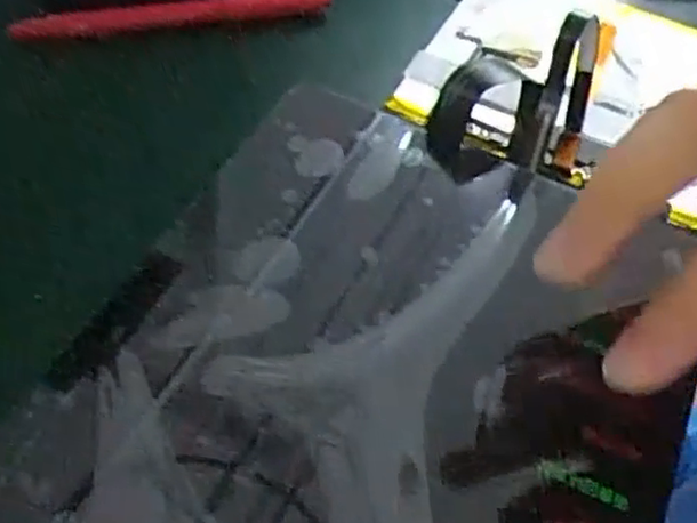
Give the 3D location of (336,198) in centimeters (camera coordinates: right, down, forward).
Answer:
(-0.4, -2.0, 24.6)

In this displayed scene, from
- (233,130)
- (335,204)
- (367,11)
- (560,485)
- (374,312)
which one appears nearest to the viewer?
(560,485)

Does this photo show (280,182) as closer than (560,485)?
No

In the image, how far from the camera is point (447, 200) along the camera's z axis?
0.249 m

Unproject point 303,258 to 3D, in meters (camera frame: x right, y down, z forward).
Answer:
(-0.013, -0.001, 0.231)

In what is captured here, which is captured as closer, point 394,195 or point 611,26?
point 394,195

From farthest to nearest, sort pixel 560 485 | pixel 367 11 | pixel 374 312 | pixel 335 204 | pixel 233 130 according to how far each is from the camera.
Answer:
1. pixel 367 11
2. pixel 233 130
3. pixel 335 204
4. pixel 374 312
5. pixel 560 485

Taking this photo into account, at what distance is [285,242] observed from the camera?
0.234 metres

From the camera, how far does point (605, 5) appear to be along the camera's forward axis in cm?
36.4

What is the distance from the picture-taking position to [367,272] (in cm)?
23.0

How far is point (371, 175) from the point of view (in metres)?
0.253

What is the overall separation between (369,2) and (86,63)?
0.138 m

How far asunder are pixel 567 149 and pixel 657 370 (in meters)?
0.155

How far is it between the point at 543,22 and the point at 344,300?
7.57 inches

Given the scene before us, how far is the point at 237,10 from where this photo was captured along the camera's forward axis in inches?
13.38

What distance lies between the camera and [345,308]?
0.726ft

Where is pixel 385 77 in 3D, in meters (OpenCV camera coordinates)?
(0.019, -0.093, 0.400)

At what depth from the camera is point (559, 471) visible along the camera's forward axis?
0.198 m

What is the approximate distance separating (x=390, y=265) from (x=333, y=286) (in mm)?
19

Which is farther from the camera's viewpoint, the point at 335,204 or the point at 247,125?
the point at 247,125

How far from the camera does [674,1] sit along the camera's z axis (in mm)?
390

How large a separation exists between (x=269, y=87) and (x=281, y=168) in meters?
0.113
